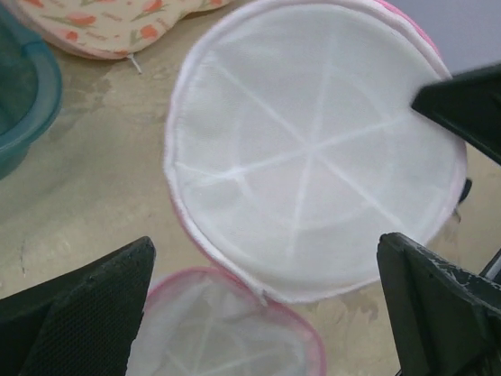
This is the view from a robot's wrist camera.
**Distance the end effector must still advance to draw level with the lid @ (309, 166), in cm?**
6.9 cm

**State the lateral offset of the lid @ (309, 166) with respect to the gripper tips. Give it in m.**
0.017 m to the right

